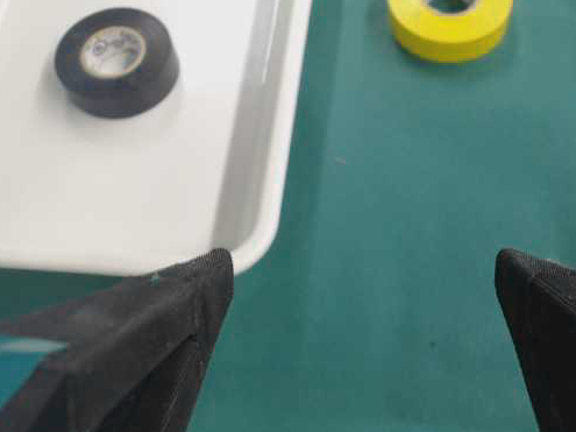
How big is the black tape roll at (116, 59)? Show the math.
Physical span ≈ 6.4 cm
Opposite edges: (62, 82), (171, 44)
Apparent span = √((171 − 62)² + (82 − 44)²) = 115 px
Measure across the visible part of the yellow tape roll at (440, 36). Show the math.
Physical span ≈ 7.1 cm
Opposite edges: (390, 11), (510, 11)
Apparent span = 510 − 390 = 120 px
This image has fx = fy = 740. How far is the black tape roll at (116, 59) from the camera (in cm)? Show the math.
Depth = focal length × physical span / apparent span = 740 × 6.4 / 115 = 41.2 cm
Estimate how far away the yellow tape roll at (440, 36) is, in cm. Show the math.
Depth = focal length × physical span / apparent span = 740 × 7.1 / 120 = 43.8 cm
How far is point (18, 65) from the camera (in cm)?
44.6
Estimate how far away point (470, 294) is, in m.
0.379
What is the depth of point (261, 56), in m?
0.447
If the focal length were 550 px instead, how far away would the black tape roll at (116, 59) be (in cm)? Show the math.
Depth = focal length × physical span / apparent span = 550 × 6.4 / 115 = 30.6 cm
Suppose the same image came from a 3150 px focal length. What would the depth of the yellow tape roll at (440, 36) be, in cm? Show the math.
Depth = focal length × physical span / apparent span = 3150 × 7.1 / 120 = 186.4 cm
